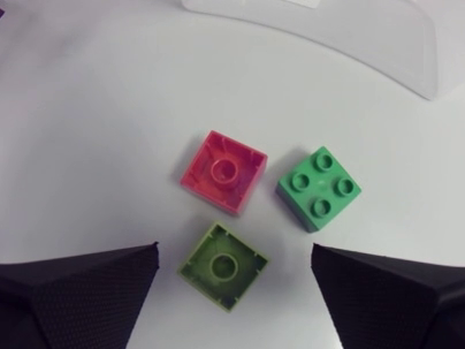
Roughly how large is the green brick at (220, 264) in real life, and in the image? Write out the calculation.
Physical size ≈ 3.0 cm
Endpoints: (196, 247), (249, 286)
Size in the image = √((249 − 196)² + (286 − 247)²) = 66 px
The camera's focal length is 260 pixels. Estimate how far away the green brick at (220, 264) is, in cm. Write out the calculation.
Depth = focal length × physical size / size in the image = 260 × 3.0 / 66 = 11.8 cm
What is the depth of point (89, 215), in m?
0.145
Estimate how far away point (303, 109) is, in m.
0.156
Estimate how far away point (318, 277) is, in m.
0.105
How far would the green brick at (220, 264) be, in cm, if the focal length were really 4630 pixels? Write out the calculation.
Depth = focal length × physical size / size in the image = 4630 × 3.0 / 66 = 210.5 cm
